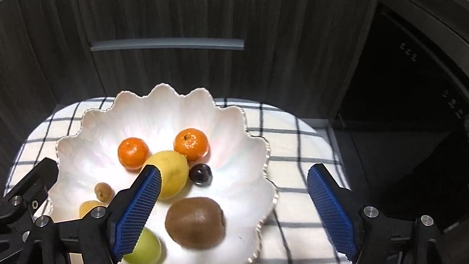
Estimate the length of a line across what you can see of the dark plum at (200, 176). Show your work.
Real size ≈ 2.9 cm
Edges: (200, 163), (200, 186)
Apparent size = 186 − 163 = 23 px
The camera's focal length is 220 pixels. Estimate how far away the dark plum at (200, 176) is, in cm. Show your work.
Depth = focal length × real size ÷ apparent size = 220 × 2.9 ÷ 23 = 27.7 cm
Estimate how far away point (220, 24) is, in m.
0.652
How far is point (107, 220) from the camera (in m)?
0.066
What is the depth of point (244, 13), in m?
0.623
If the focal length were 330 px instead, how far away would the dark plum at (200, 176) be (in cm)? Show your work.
Depth = focal length × real size ÷ apparent size = 330 × 2.9 ÷ 23 = 41.6 cm
